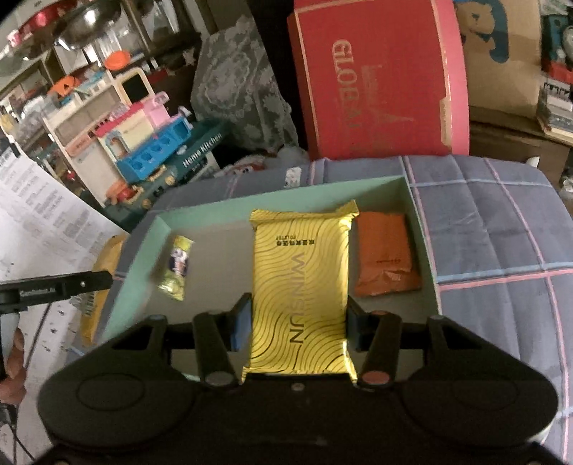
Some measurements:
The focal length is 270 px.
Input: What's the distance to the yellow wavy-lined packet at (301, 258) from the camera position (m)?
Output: 0.137 metres
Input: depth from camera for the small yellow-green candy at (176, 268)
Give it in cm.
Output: 34.6 centimetres
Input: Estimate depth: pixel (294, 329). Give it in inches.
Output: 4.9 inches
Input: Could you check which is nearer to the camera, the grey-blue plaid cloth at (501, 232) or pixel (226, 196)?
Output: the grey-blue plaid cloth at (501, 232)
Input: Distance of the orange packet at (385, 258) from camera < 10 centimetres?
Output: nope
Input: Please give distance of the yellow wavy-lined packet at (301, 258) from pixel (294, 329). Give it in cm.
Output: 3.7 centimetres
